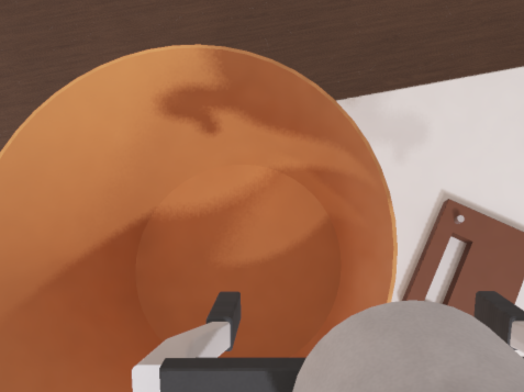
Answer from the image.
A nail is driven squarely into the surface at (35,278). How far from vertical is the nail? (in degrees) 88°
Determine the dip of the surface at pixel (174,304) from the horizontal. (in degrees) 0°
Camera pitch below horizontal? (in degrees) 74°
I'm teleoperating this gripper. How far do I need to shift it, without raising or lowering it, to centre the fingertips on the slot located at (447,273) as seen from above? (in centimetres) 10cm
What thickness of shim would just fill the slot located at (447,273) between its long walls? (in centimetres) 2cm
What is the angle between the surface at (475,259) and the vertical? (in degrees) 90°
